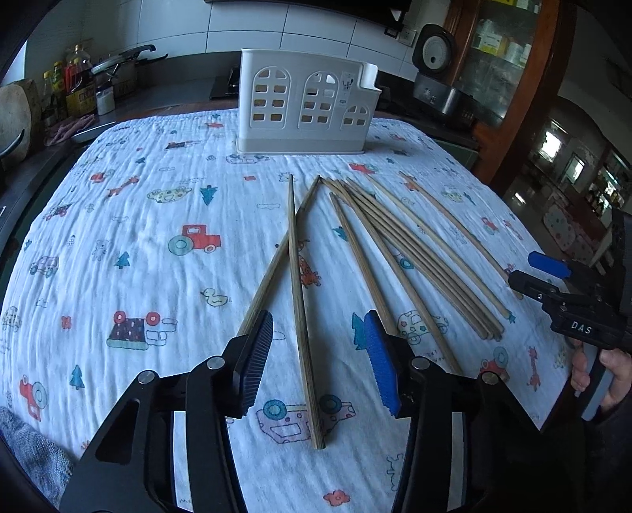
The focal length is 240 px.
<question>In this picture, how far from the camera is the printed cloth @ (138, 221)?
(A) 39.7 centimeters
(B) 18.4 centimeters</question>
<answer>(B) 18.4 centimeters</answer>
<question>does the white utensil holder @ (304, 115) exceed 60 centimeters in distance from the camera
(A) No
(B) Yes</question>
<answer>(A) No</answer>
<question>Give me the direct distance from the printed cloth @ (138, 221) to the white utensil holder @ (304, 115).
(A) 15.5 centimeters
(B) 10.4 centimeters
(C) 34.6 centimeters
(D) 23.1 centimeters</question>
<answer>(D) 23.1 centimeters</answer>
<question>Estimate depth: point (405, 233).
(A) 45.8 centimeters
(B) 23.6 centimeters
(C) 88.8 centimeters</question>
<answer>(B) 23.6 centimeters</answer>
<question>Point (150, 138) and point (491, 140): distance?
(A) 126.0 centimeters
(B) 29.0 centimeters
(C) 60.5 centimeters</question>
<answer>(A) 126.0 centimeters</answer>
<question>How far does the camera sit from point (293, 180)?
(A) 17.0 centimeters
(B) 26.3 centimeters
(C) 11.0 centimeters</question>
<answer>(B) 26.3 centimeters</answer>
<question>I'm wondering how far point (117, 330) is from point (151, 353).
(A) 1.8 centimeters
(B) 0.9 centimeters
(C) 3.5 centimeters</question>
<answer>(C) 3.5 centimeters</answer>
<question>Find the difference in distance from the camera, point (491, 140) versus point (117, 330).
(A) 181.6 centimeters
(B) 113.8 centimeters
(C) 71.3 centimeters</question>
<answer>(C) 71.3 centimeters</answer>
